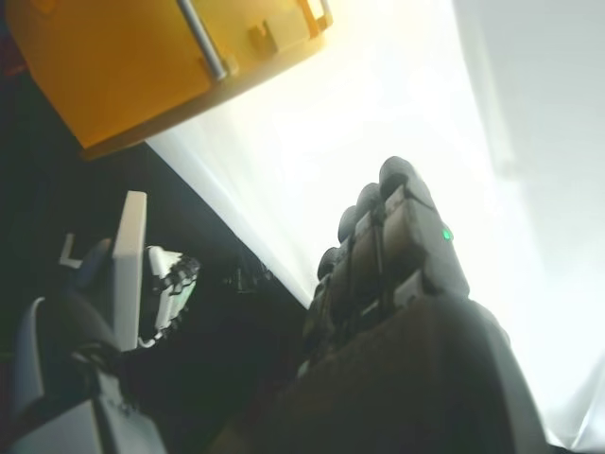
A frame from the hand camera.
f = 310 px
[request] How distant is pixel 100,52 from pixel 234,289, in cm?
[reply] 46.0 cm.
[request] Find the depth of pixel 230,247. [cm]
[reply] 59.5 cm.
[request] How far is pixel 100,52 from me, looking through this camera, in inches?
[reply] 8.2 in.
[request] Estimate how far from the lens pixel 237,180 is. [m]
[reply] 0.520 m.
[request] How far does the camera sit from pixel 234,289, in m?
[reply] 0.611 m.
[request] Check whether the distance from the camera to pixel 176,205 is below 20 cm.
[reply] No.
